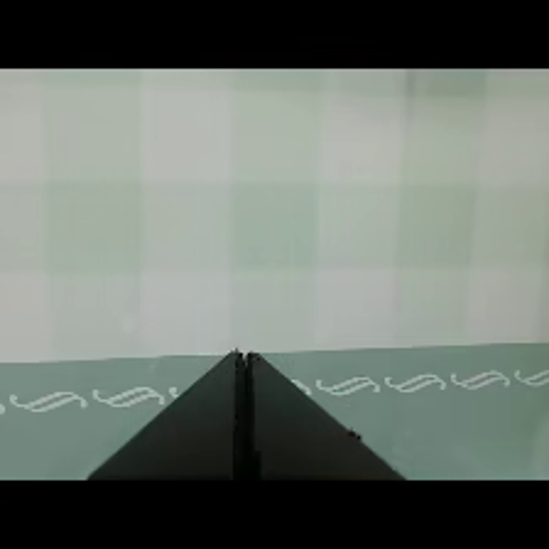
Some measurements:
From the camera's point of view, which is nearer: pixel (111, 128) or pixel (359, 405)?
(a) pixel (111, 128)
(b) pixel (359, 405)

a

